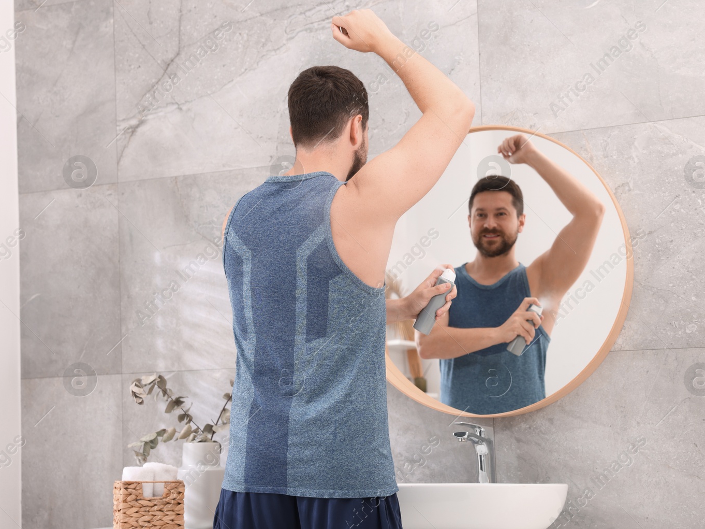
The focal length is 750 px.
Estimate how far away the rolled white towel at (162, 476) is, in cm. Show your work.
Endpoints: (143, 469), (177, 469)
Physical size ≈ 7.5 cm
Apparent size = 177 − 143 = 34 px
Depth = focal length × physical size / apparent size = 750 × 7.5 / 34 = 165.4 cm
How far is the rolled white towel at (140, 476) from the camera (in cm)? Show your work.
Endpoints: (121, 479), (154, 479)
Physical size ≈ 6.9 cm
Apparent size = 154 − 121 = 33 px
Depth = focal length × physical size / apparent size = 750 × 6.9 / 33 = 156.8 cm
